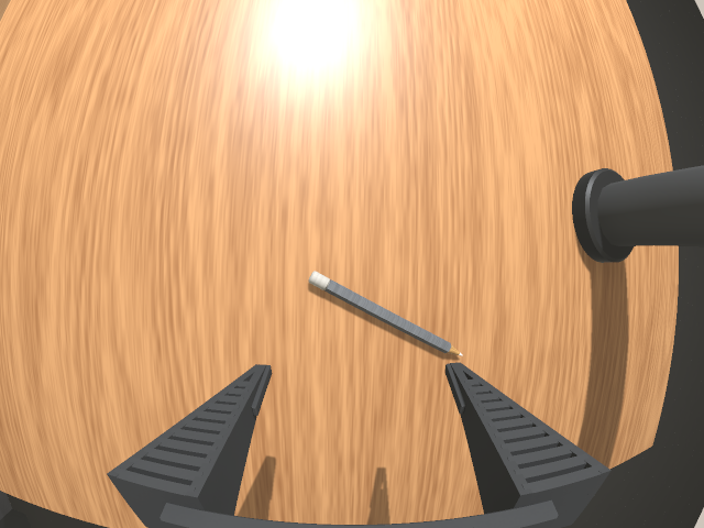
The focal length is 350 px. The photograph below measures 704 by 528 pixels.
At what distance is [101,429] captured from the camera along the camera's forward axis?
0.656ft

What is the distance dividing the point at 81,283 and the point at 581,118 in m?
0.461

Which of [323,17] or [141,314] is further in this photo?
[323,17]

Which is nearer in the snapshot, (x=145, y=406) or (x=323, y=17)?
(x=145, y=406)

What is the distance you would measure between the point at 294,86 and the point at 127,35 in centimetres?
15.7

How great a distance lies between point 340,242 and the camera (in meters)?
0.234

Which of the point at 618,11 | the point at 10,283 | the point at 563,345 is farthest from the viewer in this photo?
the point at 618,11

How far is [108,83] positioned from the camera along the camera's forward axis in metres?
0.201

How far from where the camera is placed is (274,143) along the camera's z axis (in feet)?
0.742

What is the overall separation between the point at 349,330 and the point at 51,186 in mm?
254

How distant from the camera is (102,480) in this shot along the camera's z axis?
19.7cm

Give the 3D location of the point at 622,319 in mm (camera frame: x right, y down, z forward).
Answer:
(282, 58, 287)

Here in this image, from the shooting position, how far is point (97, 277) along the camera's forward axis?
0.665 feet

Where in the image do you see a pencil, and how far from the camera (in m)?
(381, 314), 0.231 m

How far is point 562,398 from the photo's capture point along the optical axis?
0.890 feet

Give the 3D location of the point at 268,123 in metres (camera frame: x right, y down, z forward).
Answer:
(-0.058, -0.097, 0.225)

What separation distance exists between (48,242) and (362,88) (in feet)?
0.871

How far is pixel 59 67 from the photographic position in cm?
19.1
